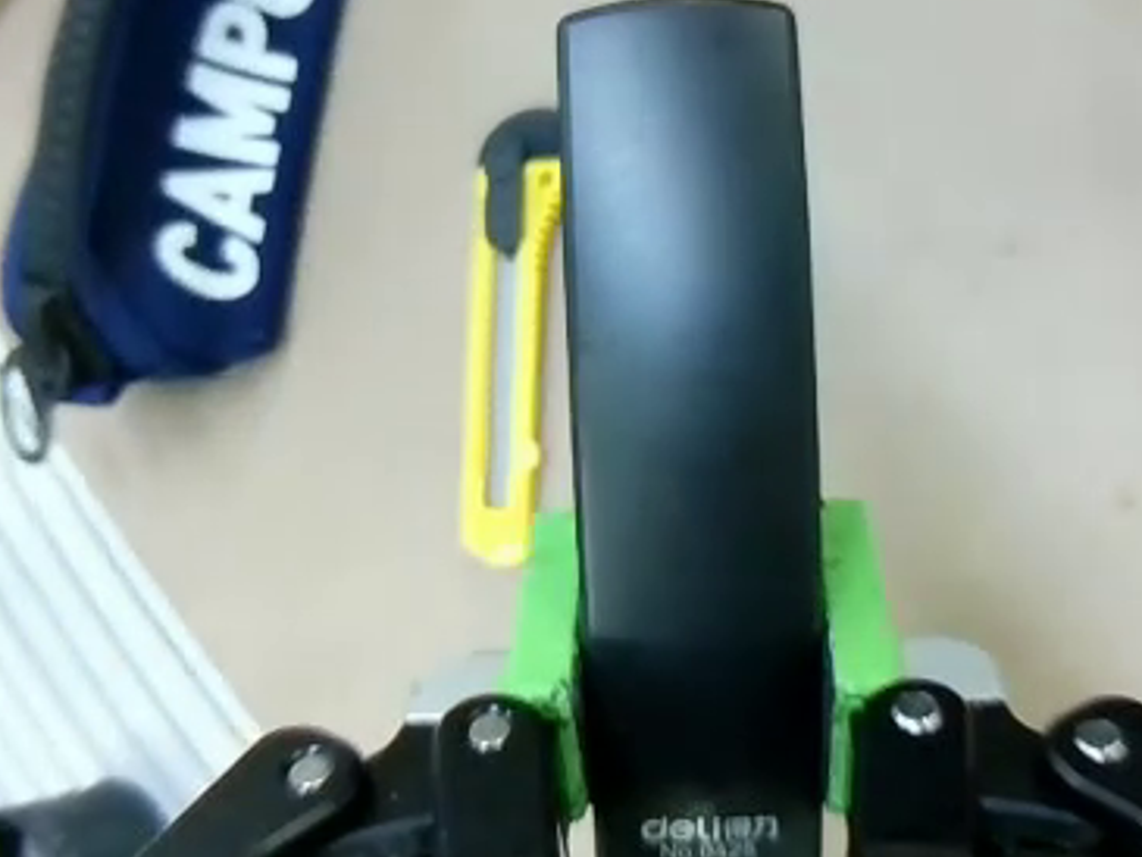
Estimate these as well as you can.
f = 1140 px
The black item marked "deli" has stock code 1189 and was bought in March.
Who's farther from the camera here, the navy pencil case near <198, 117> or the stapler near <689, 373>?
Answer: The navy pencil case
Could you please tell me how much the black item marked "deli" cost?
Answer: I can't tell its price from the photo.
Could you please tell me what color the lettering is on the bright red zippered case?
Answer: The case is navy blue; its lettering is white.
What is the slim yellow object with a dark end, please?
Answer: A utility knife.
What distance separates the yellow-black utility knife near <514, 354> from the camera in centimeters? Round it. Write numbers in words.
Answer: Thirty-seven centimetres
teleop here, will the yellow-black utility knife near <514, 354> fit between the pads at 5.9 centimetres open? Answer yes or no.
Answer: Yes
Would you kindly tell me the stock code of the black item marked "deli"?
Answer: 1189
